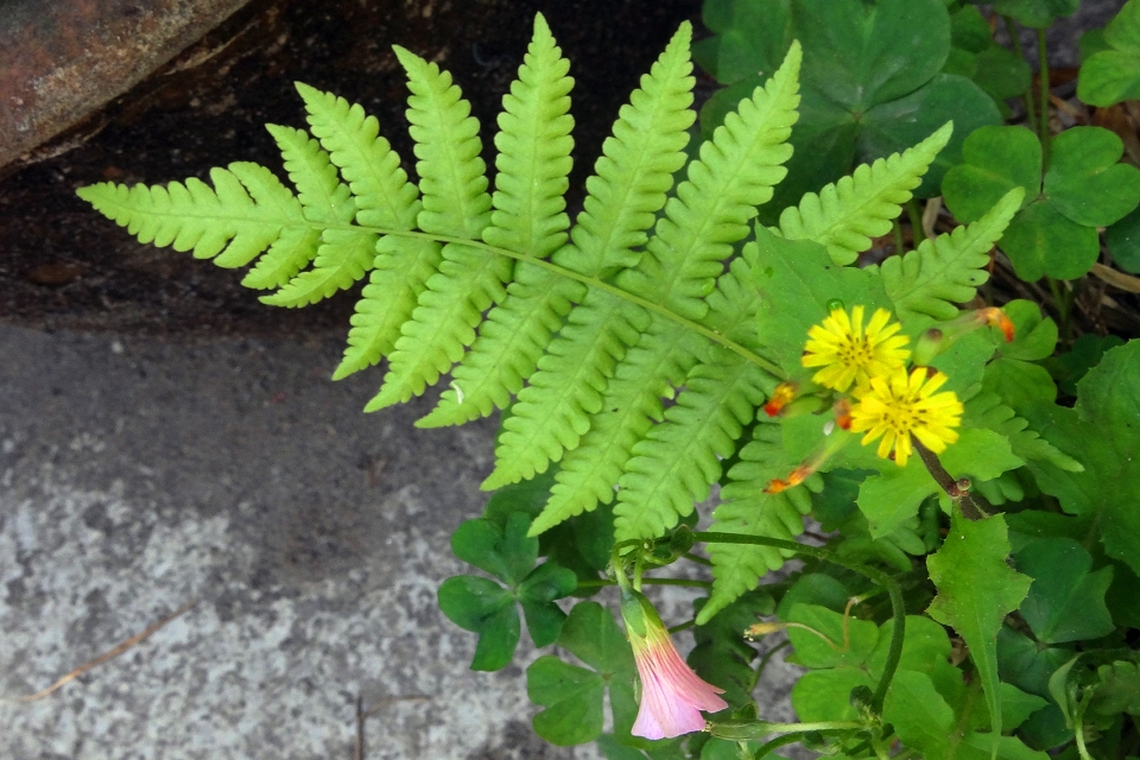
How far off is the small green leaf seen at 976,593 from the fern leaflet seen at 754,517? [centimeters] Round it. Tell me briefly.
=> That's roughly 5 centimetres.
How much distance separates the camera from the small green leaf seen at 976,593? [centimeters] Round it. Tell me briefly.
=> That's 21 centimetres.
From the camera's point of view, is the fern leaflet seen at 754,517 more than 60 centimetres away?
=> no
